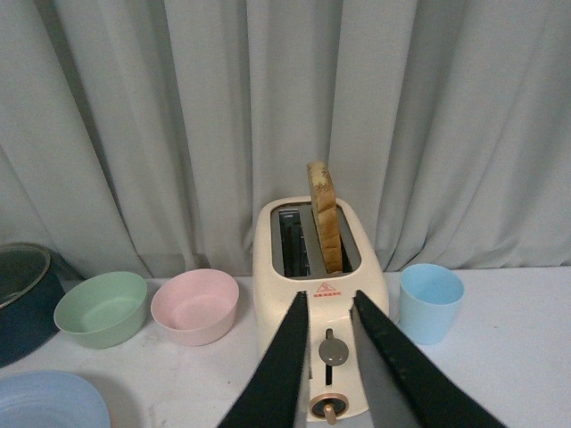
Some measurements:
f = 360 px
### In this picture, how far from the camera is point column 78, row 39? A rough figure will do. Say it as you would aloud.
Three hundred seventy-four millimetres.

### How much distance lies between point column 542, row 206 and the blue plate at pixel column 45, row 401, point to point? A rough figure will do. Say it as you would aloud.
Six hundred sixty-six millimetres.

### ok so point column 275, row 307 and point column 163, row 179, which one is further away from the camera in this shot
Point column 163, row 179.

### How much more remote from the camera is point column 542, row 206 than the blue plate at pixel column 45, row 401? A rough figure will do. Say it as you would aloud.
Ninety-three millimetres.

